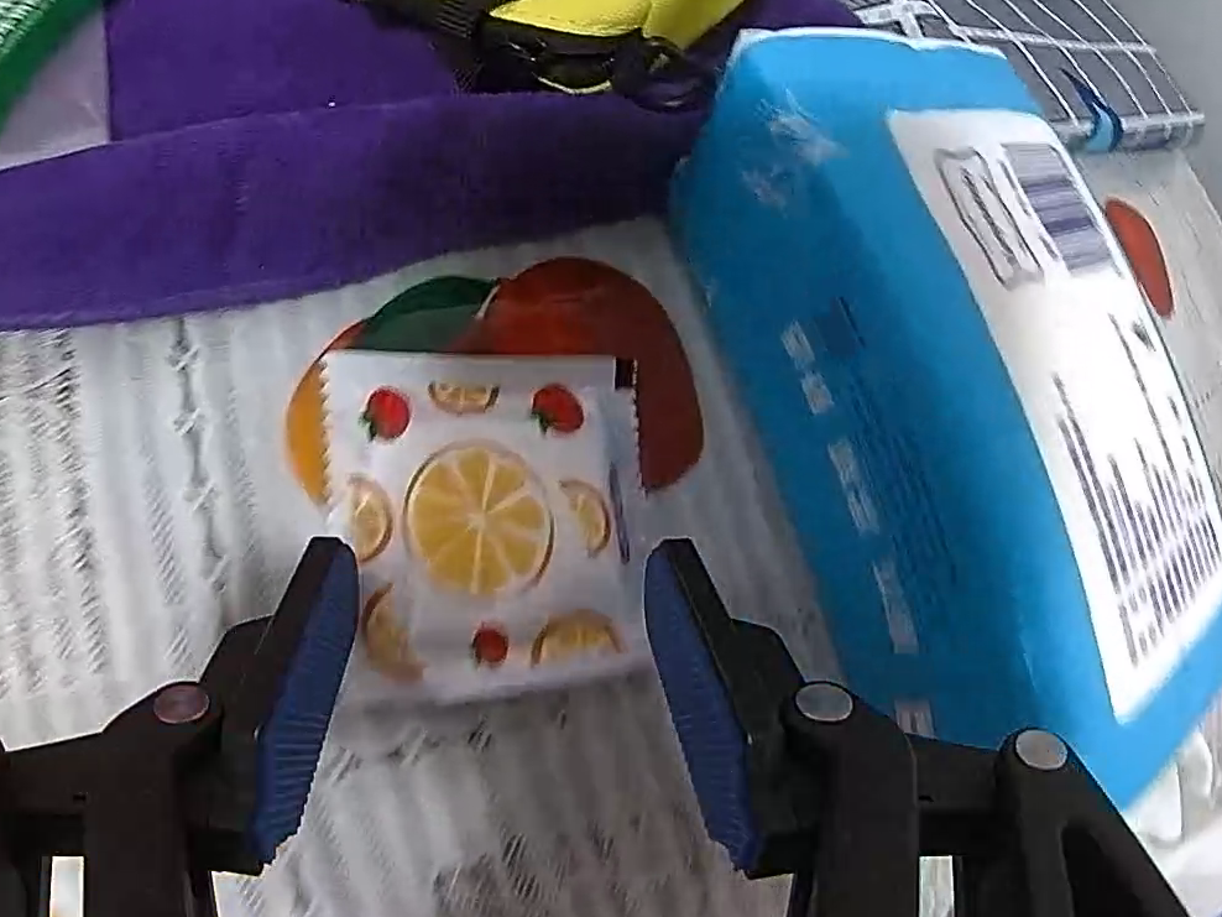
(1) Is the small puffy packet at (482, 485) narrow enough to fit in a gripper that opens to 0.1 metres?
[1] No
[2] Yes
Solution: [2]
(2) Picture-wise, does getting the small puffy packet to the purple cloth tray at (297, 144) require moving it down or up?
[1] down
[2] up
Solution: [2]
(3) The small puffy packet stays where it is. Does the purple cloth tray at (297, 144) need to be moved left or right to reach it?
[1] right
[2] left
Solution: [1]
